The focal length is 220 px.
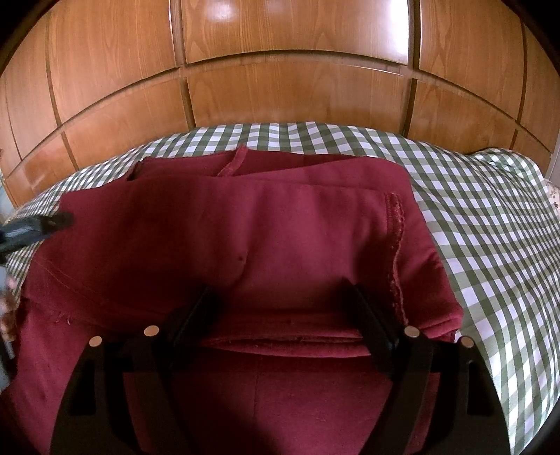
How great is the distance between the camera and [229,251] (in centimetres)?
12.3

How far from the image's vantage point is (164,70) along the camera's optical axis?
26.1 centimetres

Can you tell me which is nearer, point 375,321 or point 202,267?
point 375,321

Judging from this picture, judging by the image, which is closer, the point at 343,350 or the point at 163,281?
the point at 343,350

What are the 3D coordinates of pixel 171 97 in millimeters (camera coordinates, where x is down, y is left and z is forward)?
(-245, 195, 302)

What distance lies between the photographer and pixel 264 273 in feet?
0.38

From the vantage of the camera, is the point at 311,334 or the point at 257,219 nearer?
the point at 311,334

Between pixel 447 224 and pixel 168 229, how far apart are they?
0.797ft

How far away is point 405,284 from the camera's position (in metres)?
0.11

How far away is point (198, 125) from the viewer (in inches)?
13.65

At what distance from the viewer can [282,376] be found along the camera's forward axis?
3.44 inches

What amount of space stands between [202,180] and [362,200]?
118 millimetres

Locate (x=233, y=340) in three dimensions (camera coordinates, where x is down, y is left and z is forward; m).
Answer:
(0.053, 0.022, 0.094)

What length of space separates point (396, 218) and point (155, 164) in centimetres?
26.4

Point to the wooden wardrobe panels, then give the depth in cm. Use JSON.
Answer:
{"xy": [280, 87], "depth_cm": 30.1}

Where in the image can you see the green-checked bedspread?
(490, 227)

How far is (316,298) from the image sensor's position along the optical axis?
4.36 inches

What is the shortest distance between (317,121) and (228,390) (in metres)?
0.39

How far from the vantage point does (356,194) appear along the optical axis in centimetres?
14.1
